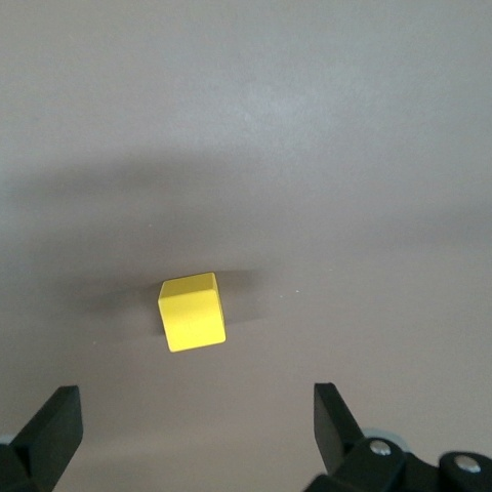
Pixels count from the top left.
Quick check: fingertips to the yellow block, along the approach axis, how far, in millimeters? Answer: 176
Looking down from my wrist, is the yellow block off to my left? Answer: Yes.
